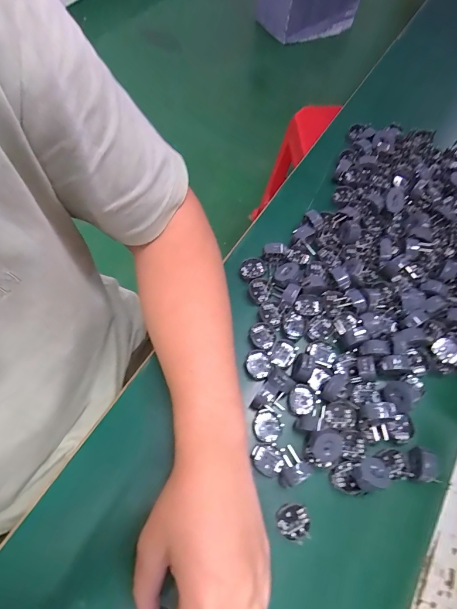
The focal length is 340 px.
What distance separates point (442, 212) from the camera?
416mm

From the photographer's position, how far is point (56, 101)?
0.685ft

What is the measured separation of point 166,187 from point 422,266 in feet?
0.983

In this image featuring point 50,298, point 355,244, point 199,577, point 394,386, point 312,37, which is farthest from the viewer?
point 312,37

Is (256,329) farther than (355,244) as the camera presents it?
No

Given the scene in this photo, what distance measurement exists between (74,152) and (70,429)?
29.6cm

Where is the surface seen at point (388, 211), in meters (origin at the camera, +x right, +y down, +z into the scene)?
(0.197, -0.115, 0.424)

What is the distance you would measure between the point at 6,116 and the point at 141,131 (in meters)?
0.110

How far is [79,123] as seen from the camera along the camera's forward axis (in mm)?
226

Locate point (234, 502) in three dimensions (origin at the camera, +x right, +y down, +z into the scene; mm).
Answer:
(4, 139, 242)

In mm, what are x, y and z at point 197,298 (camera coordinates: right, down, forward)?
(-26, -5, 293)

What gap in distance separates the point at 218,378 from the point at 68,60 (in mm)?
240

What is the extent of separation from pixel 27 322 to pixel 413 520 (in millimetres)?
362

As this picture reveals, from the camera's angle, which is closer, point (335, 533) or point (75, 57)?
point (75, 57)

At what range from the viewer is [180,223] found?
326mm

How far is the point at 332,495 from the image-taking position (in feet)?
1.005

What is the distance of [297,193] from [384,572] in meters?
0.415

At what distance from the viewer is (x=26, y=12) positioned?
18.3 centimetres

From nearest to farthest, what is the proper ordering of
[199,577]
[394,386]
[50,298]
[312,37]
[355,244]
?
[199,577] < [50,298] < [394,386] < [355,244] < [312,37]

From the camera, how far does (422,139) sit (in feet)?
1.599

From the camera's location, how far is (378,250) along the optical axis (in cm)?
38.9

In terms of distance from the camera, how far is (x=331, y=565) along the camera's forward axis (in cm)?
28.9

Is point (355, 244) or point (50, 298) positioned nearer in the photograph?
point (50, 298)
